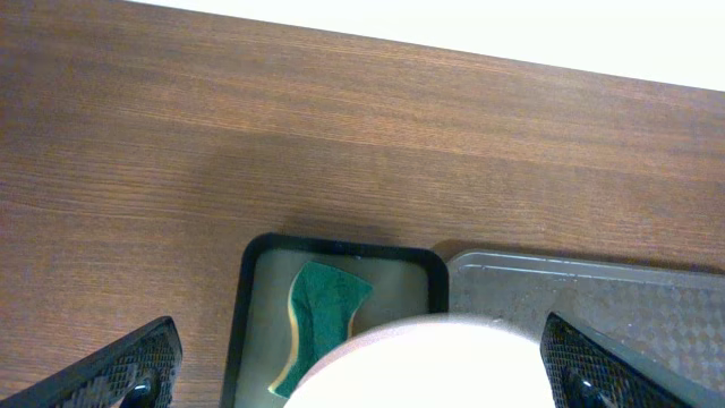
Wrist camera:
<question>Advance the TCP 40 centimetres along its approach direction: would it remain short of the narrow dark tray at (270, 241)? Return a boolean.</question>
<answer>false</answer>
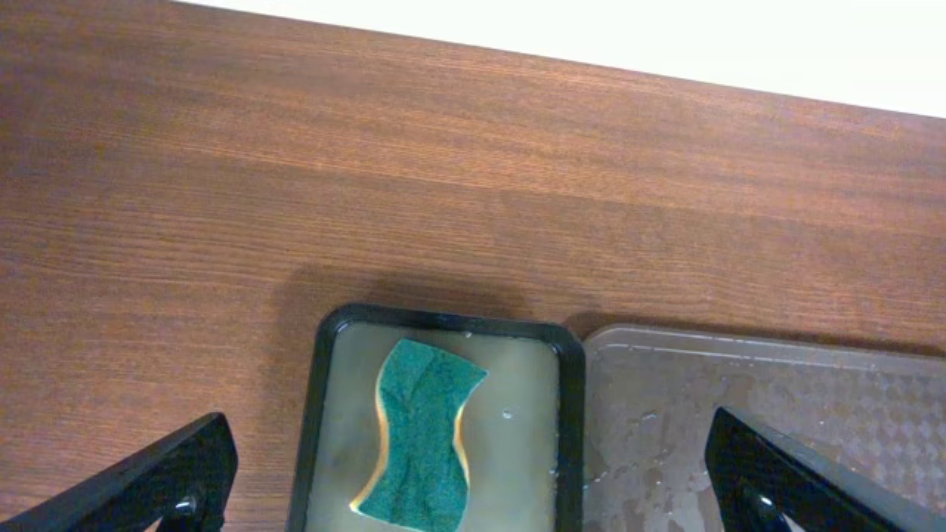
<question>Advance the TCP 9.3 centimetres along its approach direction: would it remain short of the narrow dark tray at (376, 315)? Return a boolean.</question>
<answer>true</answer>
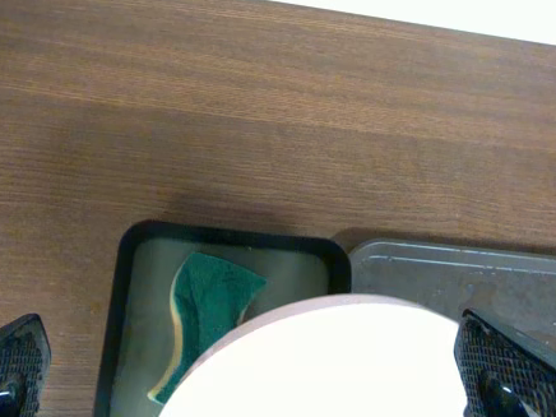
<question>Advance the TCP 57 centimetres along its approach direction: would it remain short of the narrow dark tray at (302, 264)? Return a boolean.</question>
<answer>false</answer>
